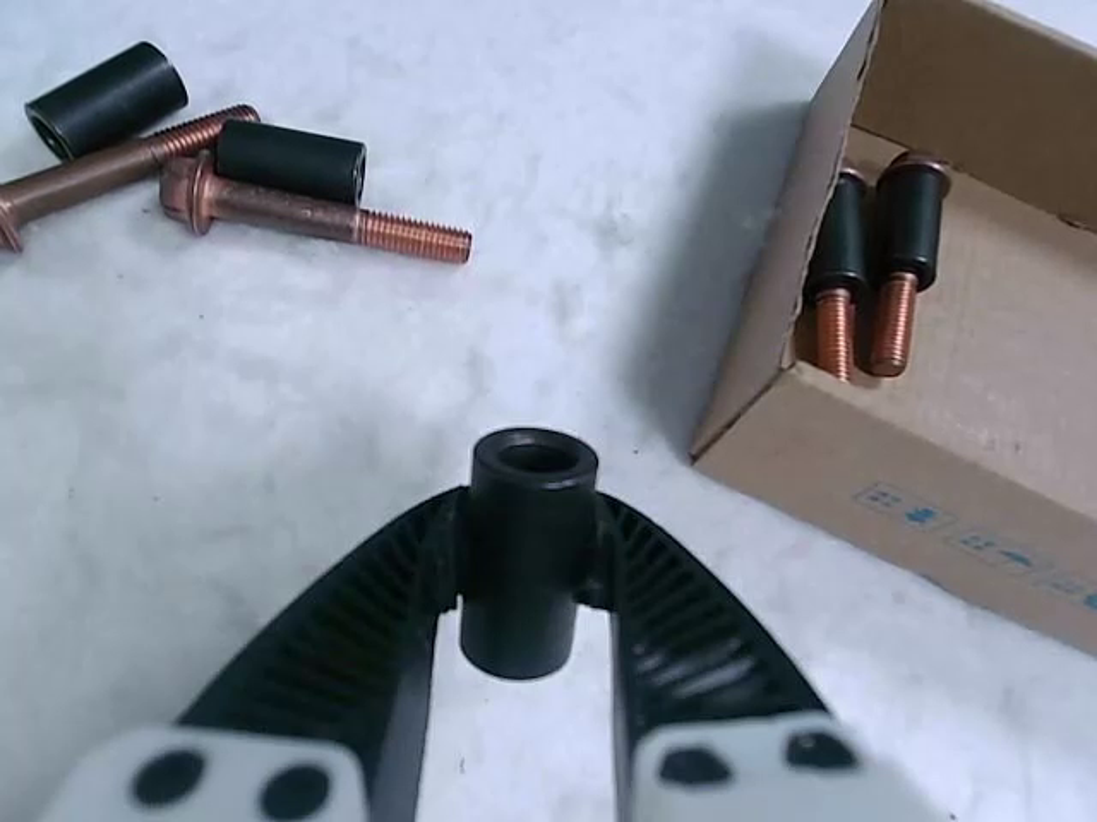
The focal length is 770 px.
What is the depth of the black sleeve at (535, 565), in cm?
12.6
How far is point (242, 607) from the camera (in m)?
0.157
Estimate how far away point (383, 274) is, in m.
0.201
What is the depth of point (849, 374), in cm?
19.8
